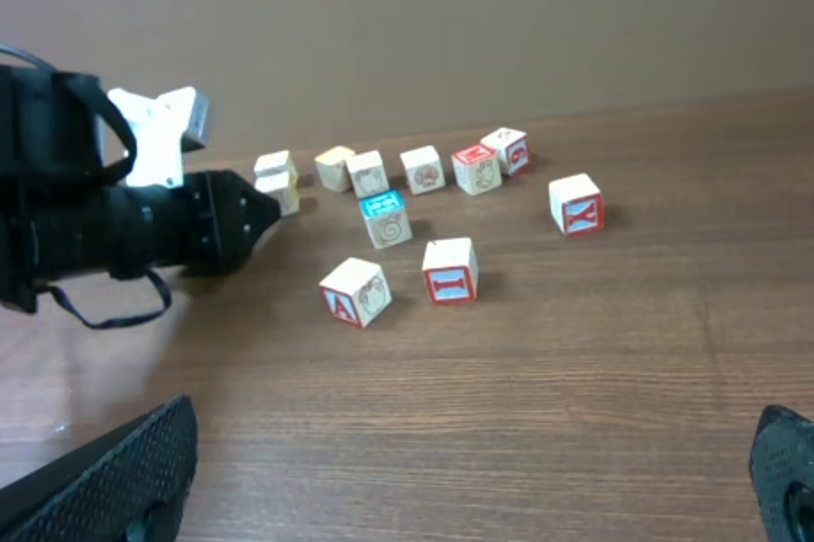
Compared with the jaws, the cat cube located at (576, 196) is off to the right.
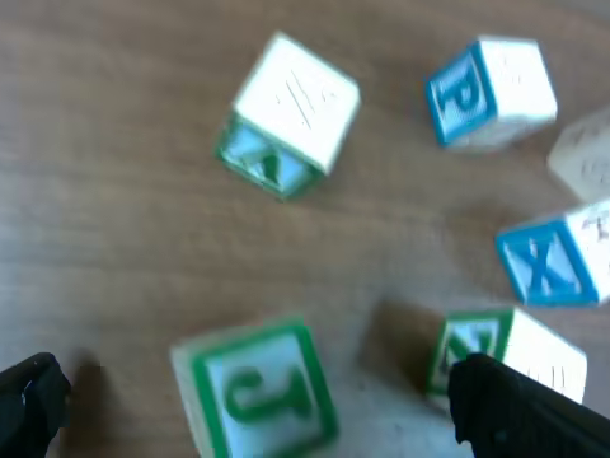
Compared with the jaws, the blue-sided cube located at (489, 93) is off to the right.
